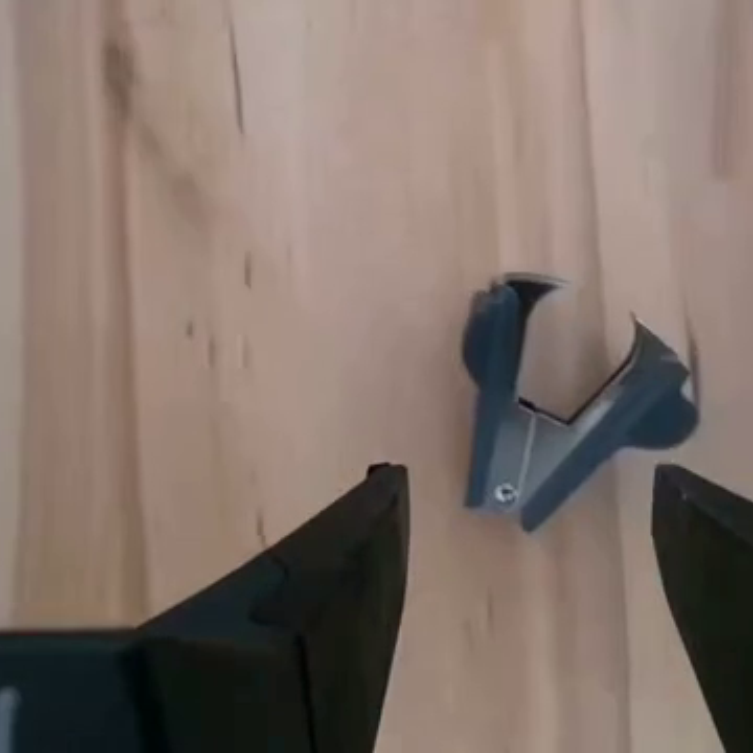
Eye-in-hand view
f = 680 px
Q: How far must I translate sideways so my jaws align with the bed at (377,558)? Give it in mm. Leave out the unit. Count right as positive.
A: Can't see any bed.
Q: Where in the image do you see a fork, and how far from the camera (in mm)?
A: Fork not visible.
